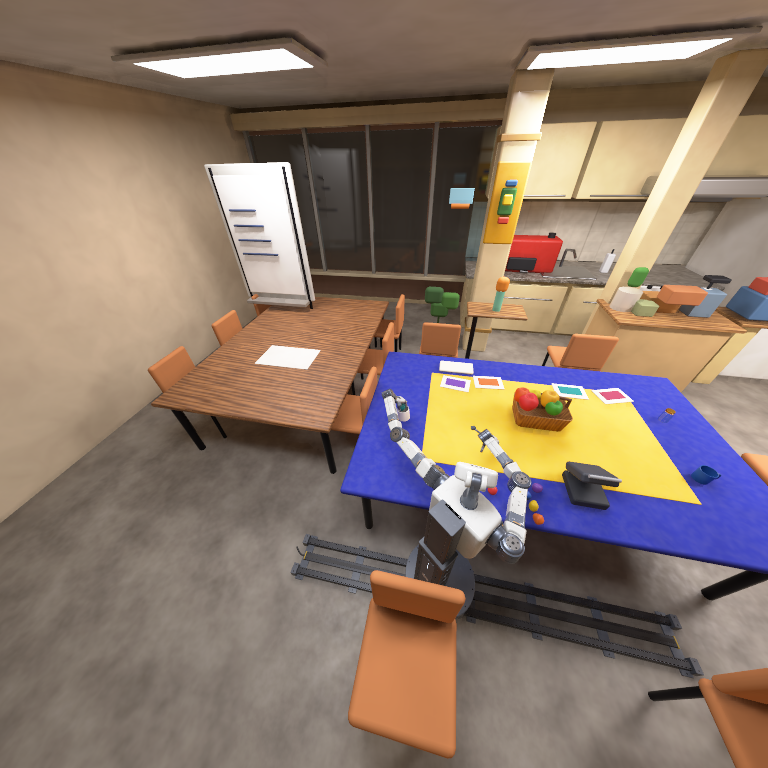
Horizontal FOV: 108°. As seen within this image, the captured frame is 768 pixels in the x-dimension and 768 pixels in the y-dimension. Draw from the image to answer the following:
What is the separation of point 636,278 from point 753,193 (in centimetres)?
174.2

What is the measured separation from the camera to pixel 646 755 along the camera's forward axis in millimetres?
1430

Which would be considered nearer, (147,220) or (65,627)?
(65,627)

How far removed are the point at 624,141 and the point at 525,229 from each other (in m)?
1.427

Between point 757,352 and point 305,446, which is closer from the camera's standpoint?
point 305,446

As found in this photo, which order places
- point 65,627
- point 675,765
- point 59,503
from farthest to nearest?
point 59,503 → point 65,627 → point 675,765

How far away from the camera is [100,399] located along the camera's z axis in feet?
10.037

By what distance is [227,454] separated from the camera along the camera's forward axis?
2.943m

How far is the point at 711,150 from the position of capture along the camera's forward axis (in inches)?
99.28

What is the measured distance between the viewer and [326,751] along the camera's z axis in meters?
1.460

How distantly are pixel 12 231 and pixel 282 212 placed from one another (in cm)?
223.5

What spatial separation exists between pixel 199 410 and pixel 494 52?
387.8cm

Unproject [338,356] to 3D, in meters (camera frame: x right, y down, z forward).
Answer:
(-0.495, -0.299, 3.013)

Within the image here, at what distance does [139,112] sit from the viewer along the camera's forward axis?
311.3 cm

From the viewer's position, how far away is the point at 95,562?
2.173 meters

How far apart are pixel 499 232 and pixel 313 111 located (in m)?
3.262

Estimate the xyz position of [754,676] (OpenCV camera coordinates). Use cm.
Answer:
(150.4, 118.8, 112.4)

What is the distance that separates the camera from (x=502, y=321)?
467.4 cm

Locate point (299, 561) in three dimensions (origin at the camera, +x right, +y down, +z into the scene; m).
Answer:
(-0.656, 1.378, 2.150)

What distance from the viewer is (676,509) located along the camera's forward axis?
1665 mm

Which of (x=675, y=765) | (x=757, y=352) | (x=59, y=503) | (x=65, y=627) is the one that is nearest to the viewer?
(x=675, y=765)

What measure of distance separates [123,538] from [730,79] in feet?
20.553

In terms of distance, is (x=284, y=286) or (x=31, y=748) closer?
(x=31, y=748)
